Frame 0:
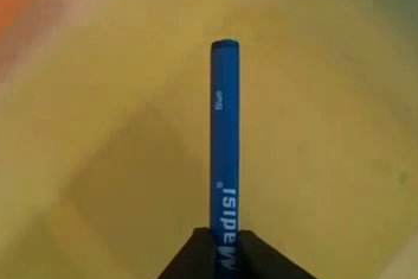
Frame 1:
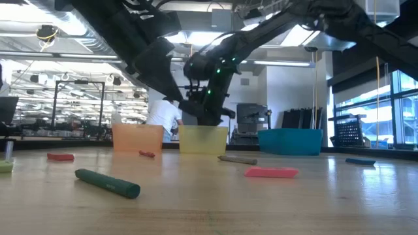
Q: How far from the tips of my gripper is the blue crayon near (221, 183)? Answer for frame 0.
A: 0.022 m
